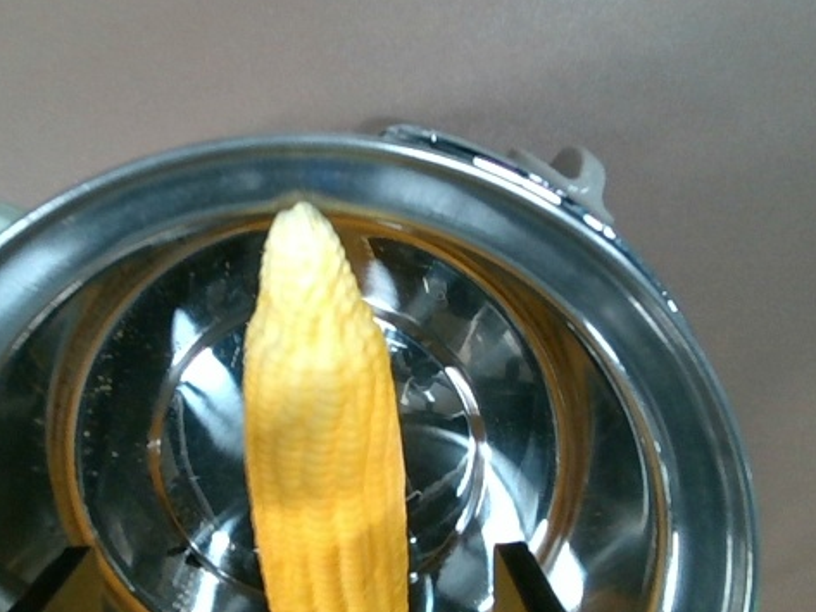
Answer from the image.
**You're trying to reach the pot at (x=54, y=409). Move left or right? Reply in plain English.**
I'd say left.

**Does the ray from the fingers go within 4cm of the corn? Answer yes or no.**
yes

**How far away along the pointing direction is the pot from the gripper fingertips? Reply in plain English.**
About 6.6cm.

**Question for the scene: gripper goes 3cm ahead in its facing direction — is the corn still beyond it? Answer yes or no.**
no

**need the TCP aimed at the pot, camera frame up or down? Reply in plain English.**
Shift up.

